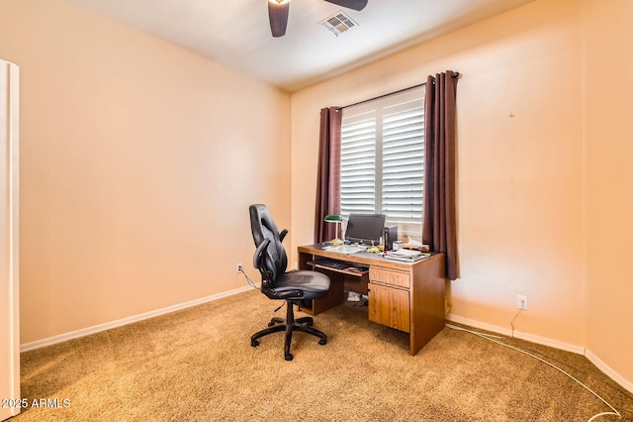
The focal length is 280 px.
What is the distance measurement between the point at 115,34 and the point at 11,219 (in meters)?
1.93

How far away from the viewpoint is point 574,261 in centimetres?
206

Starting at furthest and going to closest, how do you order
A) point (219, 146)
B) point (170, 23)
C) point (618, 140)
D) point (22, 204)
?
point (219, 146) > point (170, 23) > point (22, 204) > point (618, 140)

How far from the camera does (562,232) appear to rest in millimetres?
2105

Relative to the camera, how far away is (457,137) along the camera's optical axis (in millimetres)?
2572

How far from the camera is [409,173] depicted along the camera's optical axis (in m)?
2.87

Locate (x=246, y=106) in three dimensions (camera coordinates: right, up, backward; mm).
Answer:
(-896, 1341, -3557)

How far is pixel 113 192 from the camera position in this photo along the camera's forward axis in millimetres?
2512

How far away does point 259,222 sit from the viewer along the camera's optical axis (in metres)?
2.22

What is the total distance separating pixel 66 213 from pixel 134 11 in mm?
1794

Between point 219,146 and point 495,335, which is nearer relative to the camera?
point 495,335

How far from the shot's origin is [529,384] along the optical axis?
5.59ft

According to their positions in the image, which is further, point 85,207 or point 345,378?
point 85,207

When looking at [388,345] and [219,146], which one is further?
[219,146]

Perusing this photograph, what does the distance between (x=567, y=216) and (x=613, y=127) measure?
658 millimetres

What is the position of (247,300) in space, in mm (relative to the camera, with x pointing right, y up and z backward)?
(-797, -1038, -3209)

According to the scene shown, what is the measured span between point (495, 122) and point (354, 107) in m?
1.54

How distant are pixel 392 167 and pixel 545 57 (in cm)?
148

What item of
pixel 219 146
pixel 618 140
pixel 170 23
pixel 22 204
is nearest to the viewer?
pixel 618 140

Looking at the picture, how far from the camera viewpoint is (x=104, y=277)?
248 centimetres

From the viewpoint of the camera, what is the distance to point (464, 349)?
212 cm

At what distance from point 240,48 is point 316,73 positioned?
0.99 metres

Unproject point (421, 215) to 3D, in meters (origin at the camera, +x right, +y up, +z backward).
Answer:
(1.06, -0.04, -2.79)
